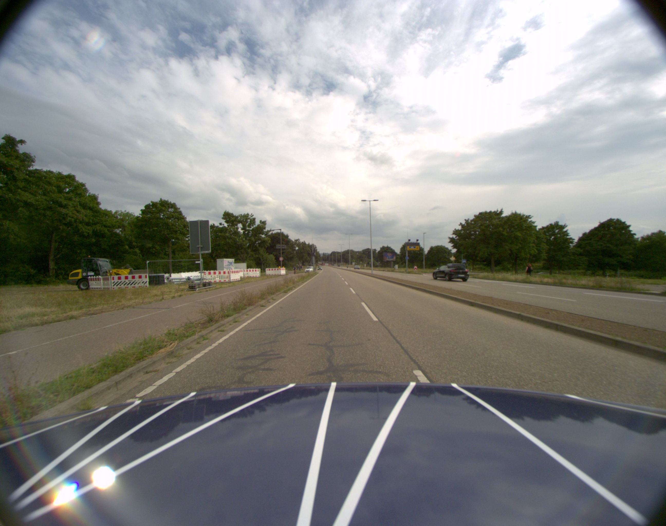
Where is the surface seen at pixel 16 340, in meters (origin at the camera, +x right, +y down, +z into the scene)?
(-7.36, 1.73, 5.42)

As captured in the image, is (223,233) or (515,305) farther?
(223,233)

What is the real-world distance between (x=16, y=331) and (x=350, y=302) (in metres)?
9.88

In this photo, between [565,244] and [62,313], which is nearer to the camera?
[62,313]

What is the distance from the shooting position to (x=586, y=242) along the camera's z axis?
5393 centimetres

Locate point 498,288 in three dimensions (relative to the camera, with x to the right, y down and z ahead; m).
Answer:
(11.74, 1.64, 16.77)

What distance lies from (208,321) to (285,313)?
8.90ft

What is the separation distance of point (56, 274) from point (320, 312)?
39.6 metres

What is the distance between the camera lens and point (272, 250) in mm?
71453

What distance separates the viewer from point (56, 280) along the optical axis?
28.4 m

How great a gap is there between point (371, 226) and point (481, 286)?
55.1 ft

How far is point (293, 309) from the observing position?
29.5 ft

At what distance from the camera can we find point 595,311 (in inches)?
319

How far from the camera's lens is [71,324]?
6660mm

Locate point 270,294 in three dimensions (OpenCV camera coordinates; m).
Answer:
(-3.04, 1.39, 11.21)

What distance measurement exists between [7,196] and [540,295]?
38535 mm

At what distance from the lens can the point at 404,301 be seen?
34.5 feet

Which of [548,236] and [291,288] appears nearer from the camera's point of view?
[291,288]

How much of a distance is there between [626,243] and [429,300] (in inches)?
2737

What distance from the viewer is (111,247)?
112 feet

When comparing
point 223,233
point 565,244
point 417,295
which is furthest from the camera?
point 565,244

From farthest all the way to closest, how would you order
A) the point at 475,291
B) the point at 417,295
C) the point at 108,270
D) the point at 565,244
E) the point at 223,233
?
the point at 565,244 > the point at 223,233 > the point at 108,270 > the point at 475,291 > the point at 417,295

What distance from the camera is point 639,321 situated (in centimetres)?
671
